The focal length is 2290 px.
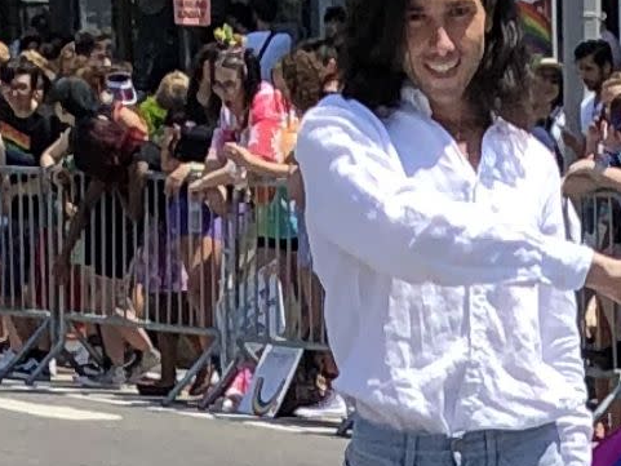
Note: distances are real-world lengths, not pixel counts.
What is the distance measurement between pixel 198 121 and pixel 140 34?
1492cm

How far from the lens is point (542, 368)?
3.87 m

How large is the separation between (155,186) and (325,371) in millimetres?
1563

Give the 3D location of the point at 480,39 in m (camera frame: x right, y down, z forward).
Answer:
(0.29, -0.33, 3.93)

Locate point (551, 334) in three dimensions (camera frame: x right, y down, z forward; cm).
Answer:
(41, 18, 392)

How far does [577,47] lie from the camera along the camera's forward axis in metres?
13.1

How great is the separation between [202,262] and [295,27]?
519 inches

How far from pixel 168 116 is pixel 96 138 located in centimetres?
149

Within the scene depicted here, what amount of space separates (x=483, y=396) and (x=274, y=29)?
61.8 feet

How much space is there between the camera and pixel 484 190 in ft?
12.8

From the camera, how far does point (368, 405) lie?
3861 millimetres

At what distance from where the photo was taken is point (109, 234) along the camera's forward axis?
45.1 ft

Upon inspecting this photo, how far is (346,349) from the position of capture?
3904mm

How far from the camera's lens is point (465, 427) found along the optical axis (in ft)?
12.6

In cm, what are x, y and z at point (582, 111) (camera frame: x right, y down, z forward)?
(175, -78, 1464)

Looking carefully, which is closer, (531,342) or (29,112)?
(531,342)

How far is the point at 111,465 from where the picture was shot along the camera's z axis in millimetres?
10796

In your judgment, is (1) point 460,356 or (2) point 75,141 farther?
(2) point 75,141

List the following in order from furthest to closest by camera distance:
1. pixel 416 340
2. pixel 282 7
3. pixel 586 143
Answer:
pixel 282 7 → pixel 586 143 → pixel 416 340

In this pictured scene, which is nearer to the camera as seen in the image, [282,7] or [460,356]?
[460,356]

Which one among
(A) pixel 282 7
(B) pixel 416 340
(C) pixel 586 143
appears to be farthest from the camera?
(A) pixel 282 7

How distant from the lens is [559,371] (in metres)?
3.91

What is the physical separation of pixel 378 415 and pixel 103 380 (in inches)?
408
